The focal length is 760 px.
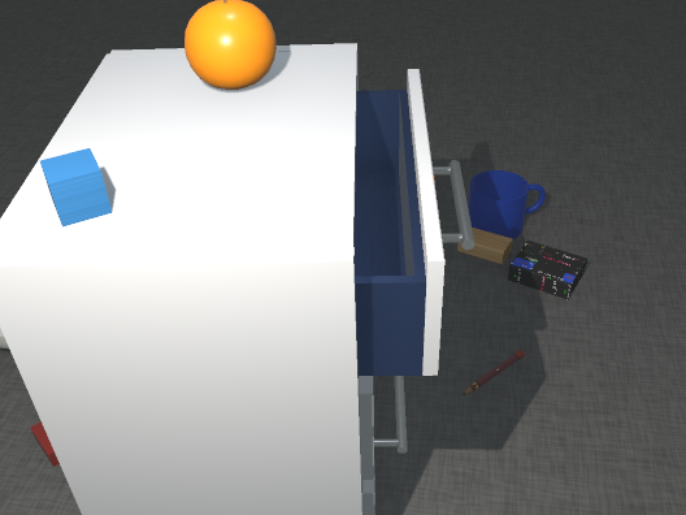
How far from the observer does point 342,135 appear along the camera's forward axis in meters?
0.64

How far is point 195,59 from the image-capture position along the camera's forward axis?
677mm

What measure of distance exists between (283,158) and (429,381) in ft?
1.55

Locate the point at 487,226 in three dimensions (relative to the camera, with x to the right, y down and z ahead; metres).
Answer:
(0.229, -0.048, 1.206)

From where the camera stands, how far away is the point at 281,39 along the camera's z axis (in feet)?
6.27

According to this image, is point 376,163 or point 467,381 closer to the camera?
point 376,163

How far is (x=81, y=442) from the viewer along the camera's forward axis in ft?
2.06

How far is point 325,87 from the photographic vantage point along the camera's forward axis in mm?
712

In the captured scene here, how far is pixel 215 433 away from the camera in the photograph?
0.62 meters

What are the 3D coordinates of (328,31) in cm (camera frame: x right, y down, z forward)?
(-3.8, -57.1, 193.8)

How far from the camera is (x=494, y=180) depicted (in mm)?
1251

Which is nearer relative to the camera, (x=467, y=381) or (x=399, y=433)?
(x=399, y=433)

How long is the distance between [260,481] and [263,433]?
0.215 ft

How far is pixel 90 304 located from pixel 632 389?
70.9 centimetres

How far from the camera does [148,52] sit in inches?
31.17

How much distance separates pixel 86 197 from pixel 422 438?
53.4 cm
